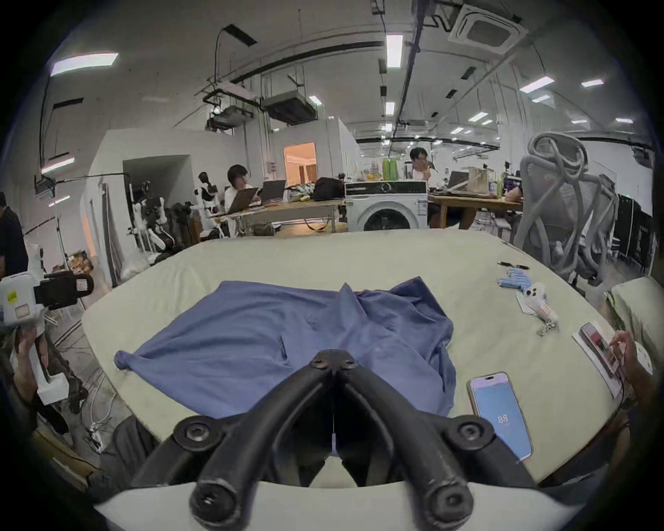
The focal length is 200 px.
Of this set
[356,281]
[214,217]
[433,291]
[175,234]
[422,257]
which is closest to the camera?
[433,291]

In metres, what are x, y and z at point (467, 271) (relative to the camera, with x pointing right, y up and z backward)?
(0.417, -0.019, -0.512)

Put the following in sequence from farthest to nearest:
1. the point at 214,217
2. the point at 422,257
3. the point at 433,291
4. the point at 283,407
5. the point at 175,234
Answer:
1. the point at 175,234
2. the point at 214,217
3. the point at 422,257
4. the point at 433,291
5. the point at 283,407

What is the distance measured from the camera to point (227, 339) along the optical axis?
340 mm

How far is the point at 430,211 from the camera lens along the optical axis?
4.292 feet

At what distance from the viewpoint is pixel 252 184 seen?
18.732 ft

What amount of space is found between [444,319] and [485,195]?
132.1 centimetres

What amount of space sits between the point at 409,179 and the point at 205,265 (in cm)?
134.3

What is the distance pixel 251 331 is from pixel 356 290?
0.893ft

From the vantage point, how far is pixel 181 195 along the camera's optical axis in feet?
13.296

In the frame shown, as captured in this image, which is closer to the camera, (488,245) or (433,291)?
(433,291)

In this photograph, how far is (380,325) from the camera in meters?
0.336

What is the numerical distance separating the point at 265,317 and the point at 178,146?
557.2cm

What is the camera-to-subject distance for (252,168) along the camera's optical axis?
216.13 inches

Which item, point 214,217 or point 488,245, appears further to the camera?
point 214,217

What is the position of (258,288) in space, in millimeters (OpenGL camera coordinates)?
(-206, -63, -523)

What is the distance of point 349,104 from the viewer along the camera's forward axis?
243.87 inches

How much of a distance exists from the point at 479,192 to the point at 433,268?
42.20 inches

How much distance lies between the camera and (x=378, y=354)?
26.8 centimetres

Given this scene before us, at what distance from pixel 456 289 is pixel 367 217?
3.380ft

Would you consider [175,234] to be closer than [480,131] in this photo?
Yes

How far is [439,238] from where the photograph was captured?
33.67 inches

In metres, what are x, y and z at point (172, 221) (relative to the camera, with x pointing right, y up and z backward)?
(-3.946, 1.097, -3.727)
